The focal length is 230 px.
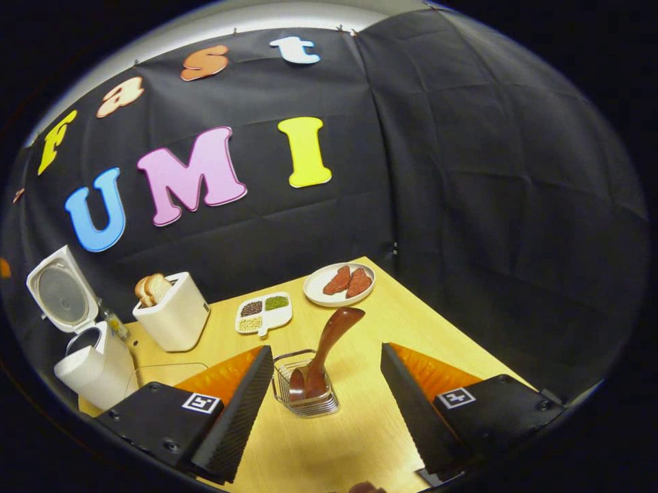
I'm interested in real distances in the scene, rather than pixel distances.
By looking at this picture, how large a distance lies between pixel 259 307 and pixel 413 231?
696 millimetres

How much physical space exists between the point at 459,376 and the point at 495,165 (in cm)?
73.1

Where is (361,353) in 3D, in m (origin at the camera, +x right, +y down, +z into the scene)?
(0.061, 0.224, 0.358)

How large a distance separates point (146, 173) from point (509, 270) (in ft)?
4.28

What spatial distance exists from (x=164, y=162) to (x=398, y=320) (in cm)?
87.5

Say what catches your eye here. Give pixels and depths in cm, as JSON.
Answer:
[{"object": "bean tray", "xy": [263, 312], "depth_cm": 53.6}, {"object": "meat plate", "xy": [338, 284], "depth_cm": 58.9}, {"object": "toaster", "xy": [171, 318], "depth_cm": 39.4}, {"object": "spoon", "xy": [326, 346], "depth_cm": 23.6}, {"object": "table", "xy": [433, 322], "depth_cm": 38.6}, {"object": "holder", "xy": [303, 386], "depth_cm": 23.3}]

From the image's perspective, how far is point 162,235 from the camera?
1.973 ft

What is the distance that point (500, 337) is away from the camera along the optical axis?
60.5cm

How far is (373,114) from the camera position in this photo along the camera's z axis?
794 millimetres

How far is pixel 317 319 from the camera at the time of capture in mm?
490

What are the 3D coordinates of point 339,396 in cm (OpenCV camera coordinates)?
(1.9, 27.0, 27.3)

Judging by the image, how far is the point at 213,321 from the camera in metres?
0.54

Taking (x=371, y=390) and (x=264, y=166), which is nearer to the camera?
(x=371, y=390)

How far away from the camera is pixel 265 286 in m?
0.80

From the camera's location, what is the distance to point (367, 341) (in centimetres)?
38.7

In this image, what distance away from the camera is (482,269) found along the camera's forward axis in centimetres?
65.5

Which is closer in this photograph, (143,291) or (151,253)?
(143,291)

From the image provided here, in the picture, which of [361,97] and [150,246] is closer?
[150,246]
